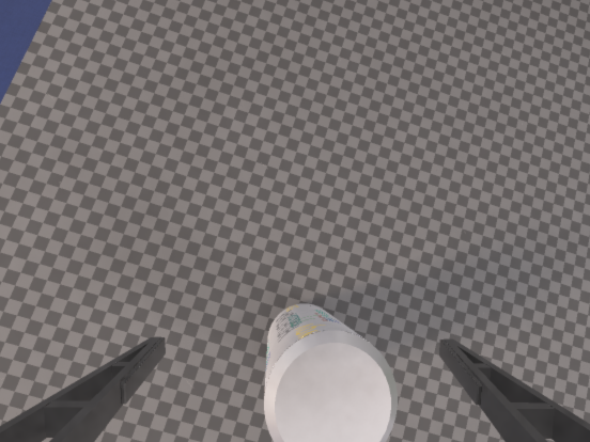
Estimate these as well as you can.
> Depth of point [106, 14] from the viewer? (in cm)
29.3cm
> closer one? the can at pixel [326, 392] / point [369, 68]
The can at pixel [326, 392]
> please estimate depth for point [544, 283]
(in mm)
284mm
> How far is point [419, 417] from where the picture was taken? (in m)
0.263m
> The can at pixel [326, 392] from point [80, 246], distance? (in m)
0.219m
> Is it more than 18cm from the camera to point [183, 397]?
Yep
